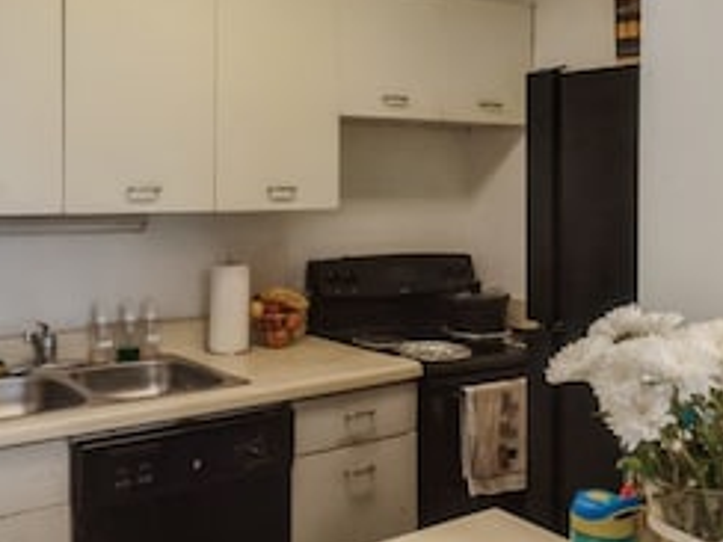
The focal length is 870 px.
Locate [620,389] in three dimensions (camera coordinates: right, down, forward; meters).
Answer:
(0.27, 0.12, 0.96)

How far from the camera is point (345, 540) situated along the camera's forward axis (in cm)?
271

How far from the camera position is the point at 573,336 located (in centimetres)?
222

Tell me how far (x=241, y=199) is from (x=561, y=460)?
122cm

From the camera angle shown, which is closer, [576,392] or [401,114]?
[576,392]

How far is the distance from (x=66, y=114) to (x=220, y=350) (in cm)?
96

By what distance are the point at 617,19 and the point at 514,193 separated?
2.86 feet

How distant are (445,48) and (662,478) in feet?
8.14

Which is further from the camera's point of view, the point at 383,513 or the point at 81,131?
the point at 383,513

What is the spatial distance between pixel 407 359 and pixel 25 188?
131 cm

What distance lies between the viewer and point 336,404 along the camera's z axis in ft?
8.74

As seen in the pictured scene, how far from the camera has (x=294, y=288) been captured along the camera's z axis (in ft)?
10.8

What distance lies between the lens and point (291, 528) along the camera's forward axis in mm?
2567

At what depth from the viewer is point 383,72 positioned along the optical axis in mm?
3072

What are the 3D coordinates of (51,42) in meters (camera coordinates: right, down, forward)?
(-0.86, -0.63, 2.30)

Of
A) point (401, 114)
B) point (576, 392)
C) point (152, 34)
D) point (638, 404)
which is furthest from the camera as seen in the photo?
point (401, 114)

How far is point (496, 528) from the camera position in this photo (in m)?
1.52

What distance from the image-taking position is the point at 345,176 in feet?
11.2

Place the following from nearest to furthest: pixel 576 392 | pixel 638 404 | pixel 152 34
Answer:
pixel 638 404, pixel 576 392, pixel 152 34

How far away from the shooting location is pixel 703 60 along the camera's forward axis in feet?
4.16

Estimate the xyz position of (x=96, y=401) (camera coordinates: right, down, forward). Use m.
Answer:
(-0.75, 0.36, 2.43)

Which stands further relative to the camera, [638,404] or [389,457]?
[389,457]

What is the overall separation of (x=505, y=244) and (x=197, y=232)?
1.36m
